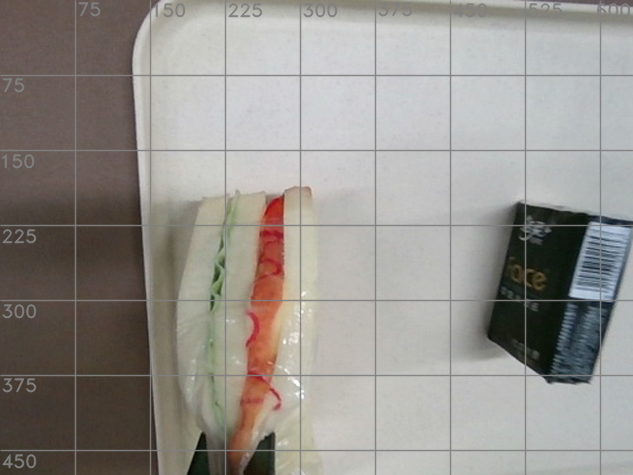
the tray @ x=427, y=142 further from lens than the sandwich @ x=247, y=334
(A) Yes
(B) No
A
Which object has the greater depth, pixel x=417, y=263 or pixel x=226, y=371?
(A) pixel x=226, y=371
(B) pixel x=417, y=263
B
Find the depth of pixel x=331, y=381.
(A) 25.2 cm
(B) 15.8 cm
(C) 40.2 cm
A
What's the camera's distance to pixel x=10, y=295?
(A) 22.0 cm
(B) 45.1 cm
A
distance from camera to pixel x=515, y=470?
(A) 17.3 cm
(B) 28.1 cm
B
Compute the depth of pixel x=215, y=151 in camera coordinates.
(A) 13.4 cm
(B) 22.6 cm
B
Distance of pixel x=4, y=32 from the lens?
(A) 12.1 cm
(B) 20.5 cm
B
